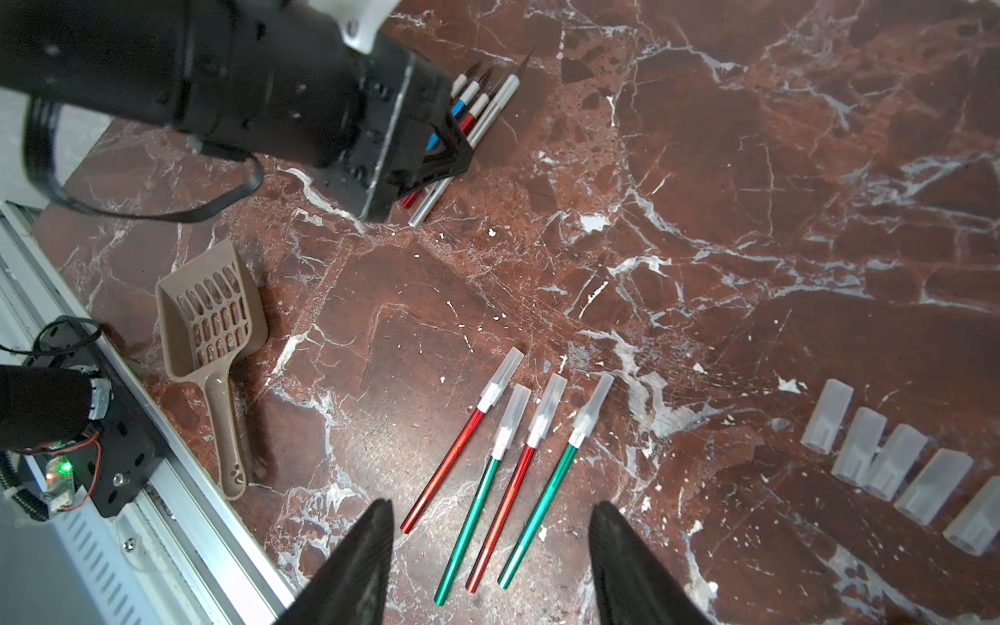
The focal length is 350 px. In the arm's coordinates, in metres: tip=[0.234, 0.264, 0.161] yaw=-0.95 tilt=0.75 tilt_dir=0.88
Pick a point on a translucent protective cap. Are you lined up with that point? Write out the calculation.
Translucent protective cap: pixel (557, 383)
Where the gripper would land if it went straight down: (541, 454)
Error right in the image ≈ 0.013 m
Error up in the image ≈ 0.044 m
Image right, in the arm's axes = (cos(yaw), sin(yaw)) = (cos(-0.95), sin(-0.95)) = (0.582, -0.813)
Image up, in the arm's axes = (-sin(yaw), cos(yaw)) = (0.813, 0.582)
Move = error right × image right + error up × image up = 0.013 × (0.582, -0.813) + 0.044 × (0.813, 0.582) = (0.043, 0.015) m
Target = tip + move = (0.234, 0.264) + (0.043, 0.015) = (0.277, 0.279) m
Distance to move = √(0.043² + 0.015²) = 0.046 m
Lined up (within 0.02 m)? 0.046 ≥ 0.02, so no
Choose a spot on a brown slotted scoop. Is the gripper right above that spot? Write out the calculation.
Brown slotted scoop: pixel (213, 326)
Where the gripper would land if it went straight down: (541, 454)
Error right in the image ≈ -0.288 m
Error up in the image ≈ 0.091 m
Image right, in the arm's axes = (cos(yaw), sin(yaw)) = (cos(-0.95), sin(-0.95)) = (0.582, -0.813)
Image up, in the arm's axes = (-sin(yaw), cos(yaw)) = (0.813, 0.582)
Move = error right × image right + error up × image up = -0.288 × (0.582, -0.813) + 0.091 × (0.813, 0.582) = (-0.094, 0.287) m
Target = tip + move = (0.234, 0.264) + (-0.094, 0.287) = (0.140, 0.551) m
Distance to move = √((-0.094)² + 0.287²) = 0.302 m
Lined up (within 0.02 m)? 0.302 ≥ 0.02, so no
